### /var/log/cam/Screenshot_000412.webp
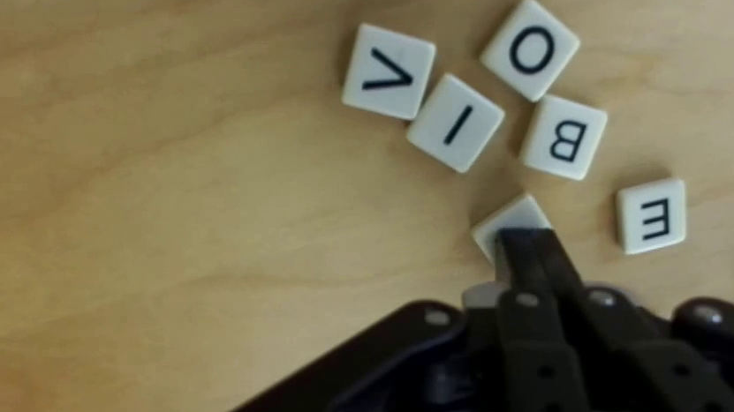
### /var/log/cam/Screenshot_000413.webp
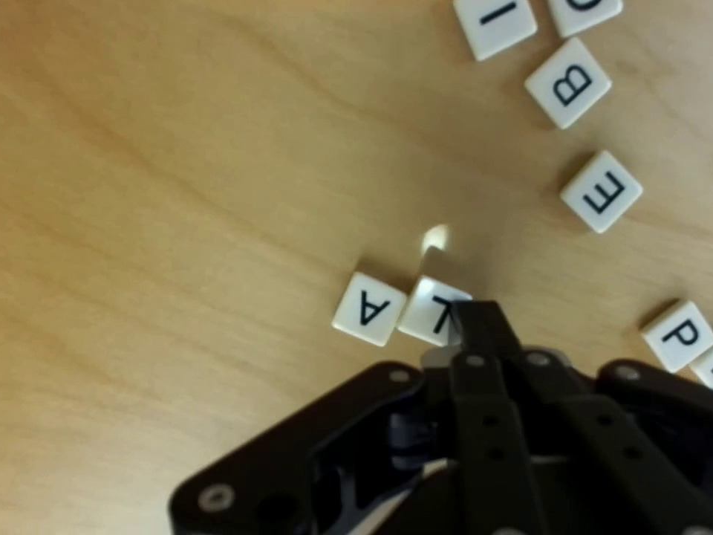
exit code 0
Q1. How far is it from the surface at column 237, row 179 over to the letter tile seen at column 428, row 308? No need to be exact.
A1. 7 cm

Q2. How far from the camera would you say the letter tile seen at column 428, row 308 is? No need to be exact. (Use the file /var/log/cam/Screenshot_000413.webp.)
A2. Roughly 17 cm from the viewpoint.

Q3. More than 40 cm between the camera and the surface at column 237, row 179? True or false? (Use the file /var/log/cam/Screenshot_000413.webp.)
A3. false

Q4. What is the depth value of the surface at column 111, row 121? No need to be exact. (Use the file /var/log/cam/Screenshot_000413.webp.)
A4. It's 16 cm away.

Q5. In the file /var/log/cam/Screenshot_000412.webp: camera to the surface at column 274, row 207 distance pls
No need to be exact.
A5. About 16 cm from the camera.

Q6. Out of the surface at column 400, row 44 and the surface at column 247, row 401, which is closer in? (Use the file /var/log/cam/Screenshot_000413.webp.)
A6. It's the surface at column 400, row 44.

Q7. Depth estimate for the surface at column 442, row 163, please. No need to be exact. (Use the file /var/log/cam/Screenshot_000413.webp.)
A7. That's 16 cm.

